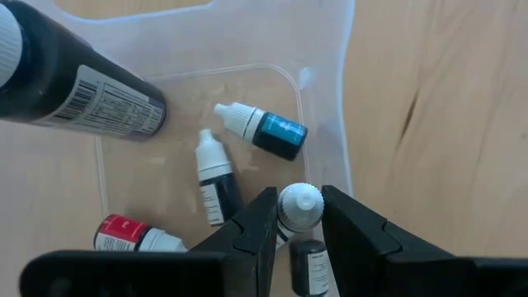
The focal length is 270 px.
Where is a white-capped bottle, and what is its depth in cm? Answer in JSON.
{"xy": [301, 201], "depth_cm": 9.2}
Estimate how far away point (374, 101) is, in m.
0.152
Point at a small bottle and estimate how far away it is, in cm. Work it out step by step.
Location: (277, 134)
Edge pixels: (251, 142), (265, 111)
Size in pixels = √((265 - 251)² + (142 - 111)²) = 34 px
Actual size ≈ 1.8 cm
Depth = focal length × actual size / size in pixels = 270 × 1.8 / 34 = 14.3 cm
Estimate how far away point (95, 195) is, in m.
0.154
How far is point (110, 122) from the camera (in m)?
0.109
